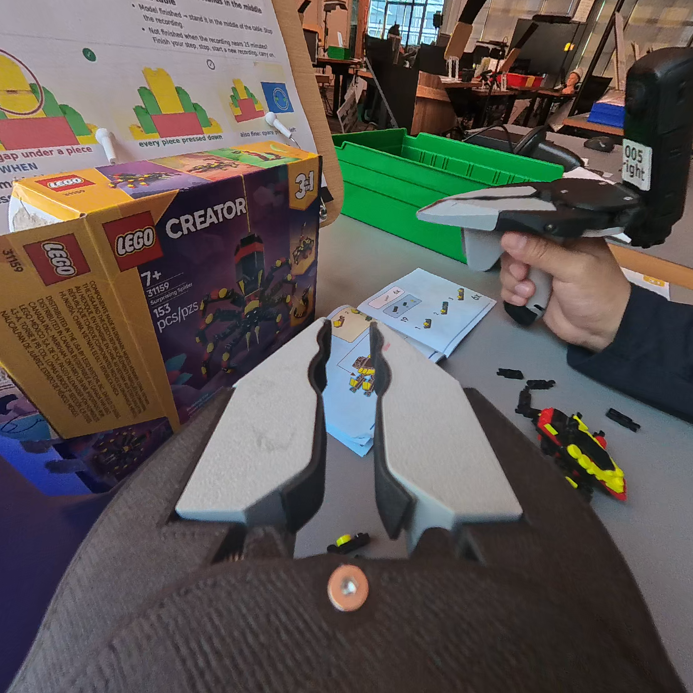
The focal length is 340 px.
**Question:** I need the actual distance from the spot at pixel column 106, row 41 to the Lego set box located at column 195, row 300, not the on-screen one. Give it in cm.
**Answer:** around 18.0cm

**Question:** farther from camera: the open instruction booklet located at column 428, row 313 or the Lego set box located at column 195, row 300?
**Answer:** the open instruction booklet

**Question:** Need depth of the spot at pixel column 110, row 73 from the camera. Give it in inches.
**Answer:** around 8.5in

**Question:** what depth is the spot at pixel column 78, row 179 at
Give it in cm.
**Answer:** around 14.5cm

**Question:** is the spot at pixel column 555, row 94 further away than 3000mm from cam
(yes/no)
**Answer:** yes

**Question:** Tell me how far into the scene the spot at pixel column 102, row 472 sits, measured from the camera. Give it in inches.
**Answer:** around 6.9in

